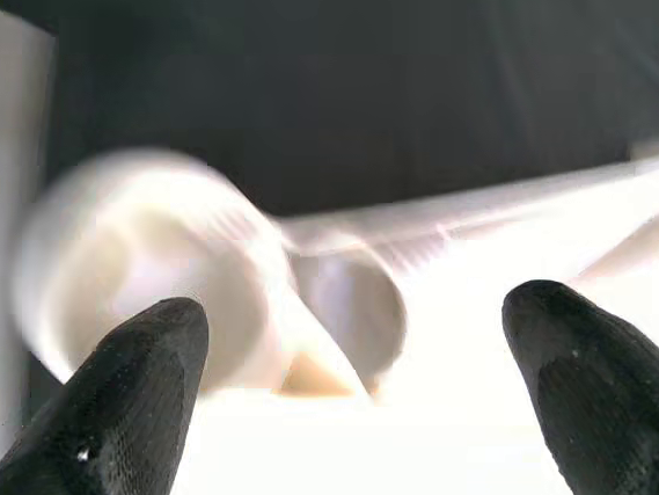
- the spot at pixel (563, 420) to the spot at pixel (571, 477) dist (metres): 0.009
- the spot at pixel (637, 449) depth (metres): 0.062
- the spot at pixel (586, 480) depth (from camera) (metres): 0.074
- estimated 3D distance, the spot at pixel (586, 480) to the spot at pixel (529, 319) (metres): 0.028
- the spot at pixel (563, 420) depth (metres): 0.080
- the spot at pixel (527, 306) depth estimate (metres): 0.091
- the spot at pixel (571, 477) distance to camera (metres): 0.079
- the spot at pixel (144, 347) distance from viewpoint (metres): 0.073
